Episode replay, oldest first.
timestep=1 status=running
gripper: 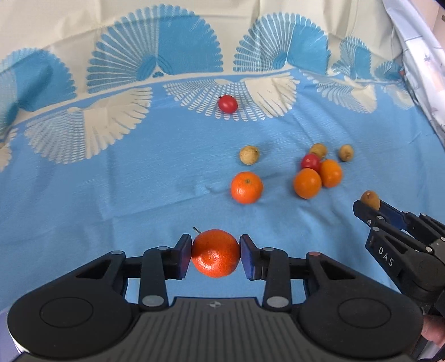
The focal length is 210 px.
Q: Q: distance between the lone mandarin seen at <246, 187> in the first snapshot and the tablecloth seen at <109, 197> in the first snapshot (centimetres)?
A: ~16.8 centimetres
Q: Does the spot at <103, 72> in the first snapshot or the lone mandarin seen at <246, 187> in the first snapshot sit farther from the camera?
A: The spot at <103, 72> in the first snapshot
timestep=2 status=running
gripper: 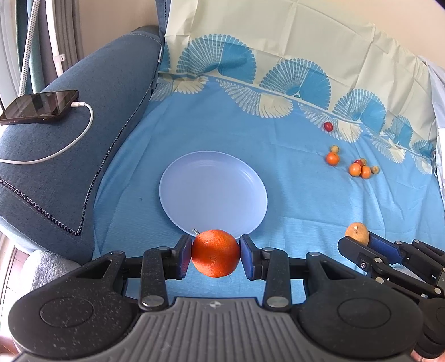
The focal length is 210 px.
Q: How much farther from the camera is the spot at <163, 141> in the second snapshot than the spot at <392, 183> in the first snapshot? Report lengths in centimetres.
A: 17.3 centimetres
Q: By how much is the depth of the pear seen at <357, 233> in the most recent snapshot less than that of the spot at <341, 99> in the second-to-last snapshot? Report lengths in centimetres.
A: 23.9 centimetres
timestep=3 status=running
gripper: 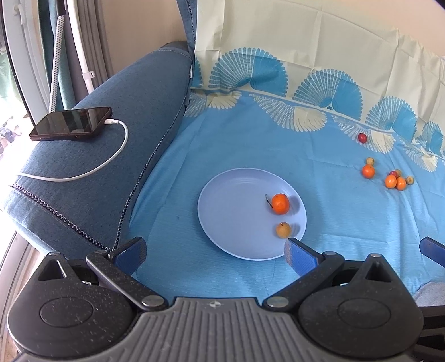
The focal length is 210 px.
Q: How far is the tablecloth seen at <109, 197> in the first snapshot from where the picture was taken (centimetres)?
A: ~23.7 centimetres
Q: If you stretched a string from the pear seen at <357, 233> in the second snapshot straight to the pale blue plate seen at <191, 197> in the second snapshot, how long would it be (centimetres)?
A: ~28.0 centimetres
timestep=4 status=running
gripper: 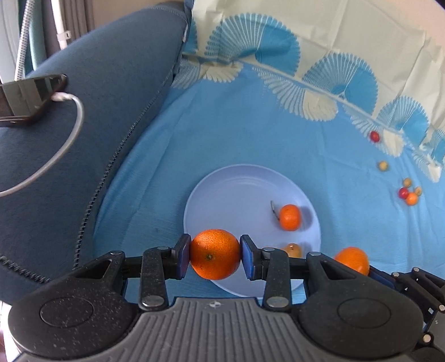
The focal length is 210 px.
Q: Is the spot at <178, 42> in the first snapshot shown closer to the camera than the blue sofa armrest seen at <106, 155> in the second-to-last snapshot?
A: No
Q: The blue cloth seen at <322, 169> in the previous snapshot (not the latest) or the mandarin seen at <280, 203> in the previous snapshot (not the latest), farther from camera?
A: The blue cloth
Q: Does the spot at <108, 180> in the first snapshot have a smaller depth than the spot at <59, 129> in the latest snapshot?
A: No
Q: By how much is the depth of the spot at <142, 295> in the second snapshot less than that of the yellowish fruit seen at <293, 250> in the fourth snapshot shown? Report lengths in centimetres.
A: 19.8 centimetres
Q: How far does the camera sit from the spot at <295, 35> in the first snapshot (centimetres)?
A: ~38.1 centimetres
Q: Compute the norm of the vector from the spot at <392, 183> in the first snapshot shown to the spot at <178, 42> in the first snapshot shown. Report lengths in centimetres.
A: ~46.4 centimetres
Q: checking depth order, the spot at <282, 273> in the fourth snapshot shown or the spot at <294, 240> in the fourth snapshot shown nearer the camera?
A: The spot at <282, 273> in the fourth snapshot shown
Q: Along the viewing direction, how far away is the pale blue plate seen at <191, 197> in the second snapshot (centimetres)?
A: ~37.6 centimetres
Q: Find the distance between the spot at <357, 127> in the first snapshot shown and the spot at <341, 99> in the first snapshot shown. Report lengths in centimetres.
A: ~8.9 centimetres
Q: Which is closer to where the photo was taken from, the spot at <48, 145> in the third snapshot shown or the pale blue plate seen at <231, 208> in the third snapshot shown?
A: The spot at <48, 145> in the third snapshot shown
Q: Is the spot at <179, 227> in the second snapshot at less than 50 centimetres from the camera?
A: Yes
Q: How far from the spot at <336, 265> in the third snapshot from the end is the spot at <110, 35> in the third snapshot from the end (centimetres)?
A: ~105.4 centimetres
